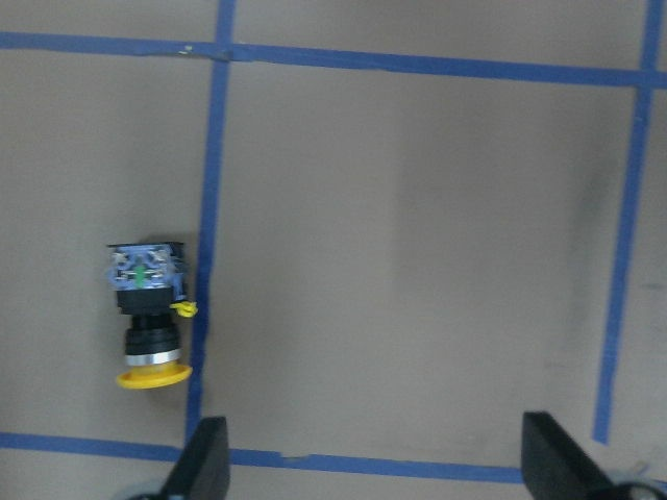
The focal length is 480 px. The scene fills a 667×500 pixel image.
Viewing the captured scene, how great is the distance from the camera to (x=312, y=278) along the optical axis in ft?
0.93

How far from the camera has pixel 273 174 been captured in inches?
11.08

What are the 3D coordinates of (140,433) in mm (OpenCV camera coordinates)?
(-118, 110, 292)

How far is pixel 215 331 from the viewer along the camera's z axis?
0.29 m

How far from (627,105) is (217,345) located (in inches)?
10.86

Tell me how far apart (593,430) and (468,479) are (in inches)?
3.15

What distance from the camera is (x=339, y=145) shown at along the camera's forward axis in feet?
0.92

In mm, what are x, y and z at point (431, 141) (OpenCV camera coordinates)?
(56, -64, 279)

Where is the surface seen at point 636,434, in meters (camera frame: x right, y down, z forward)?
(0.180, 0.109, 0.287)

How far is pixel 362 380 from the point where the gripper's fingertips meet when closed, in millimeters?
129

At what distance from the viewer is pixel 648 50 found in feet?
0.90

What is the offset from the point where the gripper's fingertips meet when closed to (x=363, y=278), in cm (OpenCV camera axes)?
(0.4, -4.2, 12.4)

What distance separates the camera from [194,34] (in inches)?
10.93

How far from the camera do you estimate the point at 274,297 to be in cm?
28.6

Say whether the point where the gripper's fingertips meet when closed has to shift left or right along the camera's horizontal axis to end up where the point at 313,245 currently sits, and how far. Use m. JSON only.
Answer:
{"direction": "left", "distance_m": 0.025}

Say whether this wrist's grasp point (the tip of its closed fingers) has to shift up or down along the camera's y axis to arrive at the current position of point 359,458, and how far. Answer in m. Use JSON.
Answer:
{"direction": "down", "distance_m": 0.067}

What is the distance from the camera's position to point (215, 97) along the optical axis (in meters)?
0.28

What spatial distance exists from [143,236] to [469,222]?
0.627 feet

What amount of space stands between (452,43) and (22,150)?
10.14 inches

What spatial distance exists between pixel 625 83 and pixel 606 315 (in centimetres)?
13.4

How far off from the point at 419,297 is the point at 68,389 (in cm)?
21.8

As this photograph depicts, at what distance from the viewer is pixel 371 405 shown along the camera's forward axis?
0.947ft
